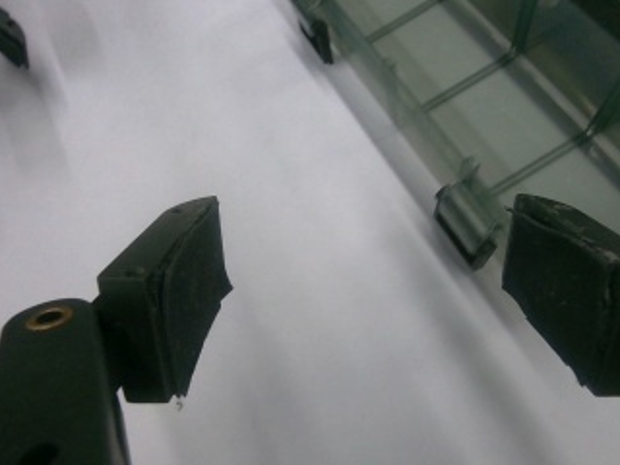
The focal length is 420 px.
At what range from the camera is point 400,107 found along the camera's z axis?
181 mm

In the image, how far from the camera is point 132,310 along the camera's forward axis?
71 millimetres

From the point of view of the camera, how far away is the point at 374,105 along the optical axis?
0.632 feet

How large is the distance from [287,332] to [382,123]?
0.330 ft

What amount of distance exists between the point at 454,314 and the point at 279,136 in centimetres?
11.2

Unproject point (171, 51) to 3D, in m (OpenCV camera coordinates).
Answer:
(-0.076, -0.100, 0.237)

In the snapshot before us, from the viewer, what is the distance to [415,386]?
152 millimetres

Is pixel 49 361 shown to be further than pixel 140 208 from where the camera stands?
No

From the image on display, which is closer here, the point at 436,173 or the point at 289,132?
the point at 436,173

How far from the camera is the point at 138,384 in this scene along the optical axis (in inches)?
2.99

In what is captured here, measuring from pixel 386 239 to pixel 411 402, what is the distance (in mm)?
63

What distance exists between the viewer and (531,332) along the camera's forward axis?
0.483 feet

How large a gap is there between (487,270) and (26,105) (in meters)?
0.266

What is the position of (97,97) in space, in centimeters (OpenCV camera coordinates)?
(-11.7, -7.5, 24.0)

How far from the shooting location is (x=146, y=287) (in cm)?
7.0

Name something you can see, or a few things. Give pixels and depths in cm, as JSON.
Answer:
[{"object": "box", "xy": [545, 124], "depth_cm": 16.9}]

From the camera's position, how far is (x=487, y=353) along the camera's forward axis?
0.149 m

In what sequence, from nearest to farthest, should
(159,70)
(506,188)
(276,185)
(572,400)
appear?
(572,400) < (506,188) < (276,185) < (159,70)
